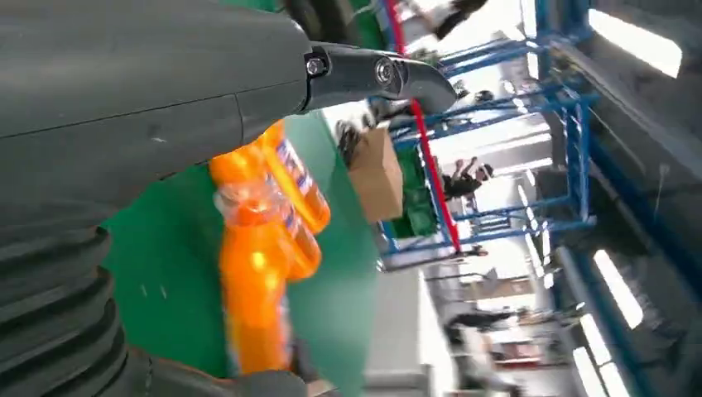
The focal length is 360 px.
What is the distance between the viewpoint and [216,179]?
0.451m

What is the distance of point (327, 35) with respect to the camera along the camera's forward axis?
0.870 meters
